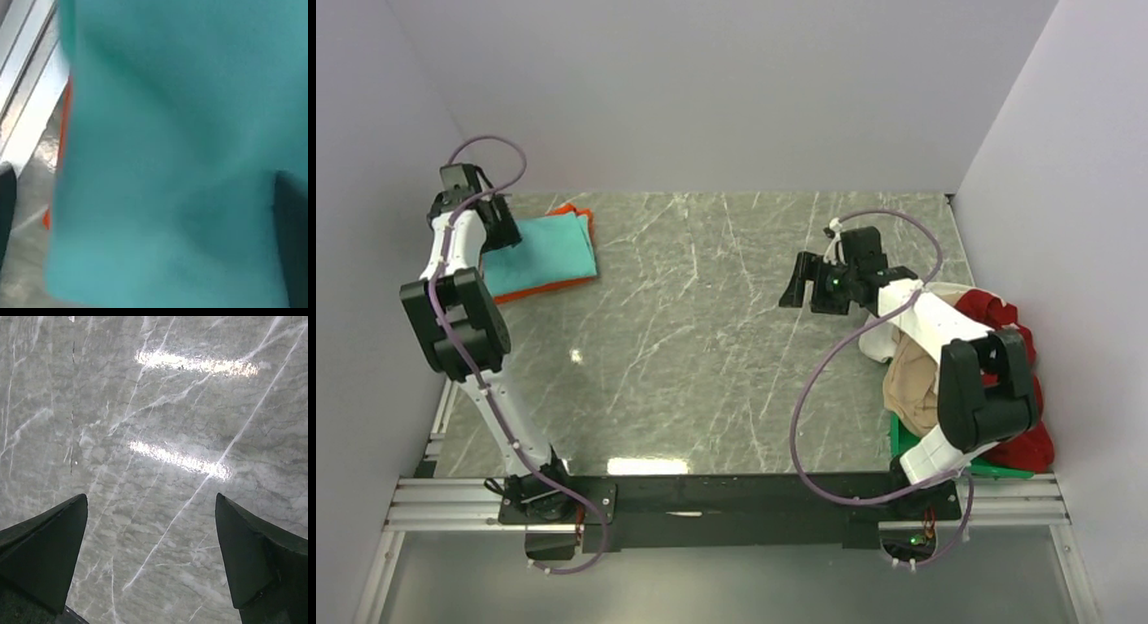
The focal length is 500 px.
The depth of the teal t-shirt at (307,66) is 14.8 centimeters.
Between the metal rail at (18,53) and the spot at pixel (31,139), the distance is 4.4 centimeters.
Of the spot at pixel (36,117) and the spot at pixel (130,14), the camera is farther from the spot at pixel (36,117).
